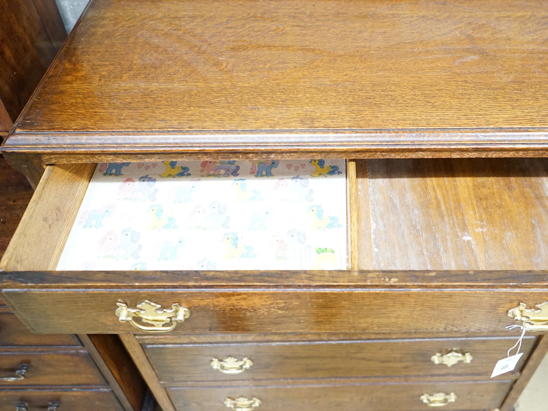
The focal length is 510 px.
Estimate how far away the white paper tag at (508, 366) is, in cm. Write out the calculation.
Edges: (491, 377), (523, 353)
Actual span: about 7.4 cm
Span in the image = sqrt((523 - 491)^2 + (377 - 353)^2) = 40 px
Distance from the camera = focal length * actual span / span in the image = 510 * 7.4 / 40 = 94.3 cm
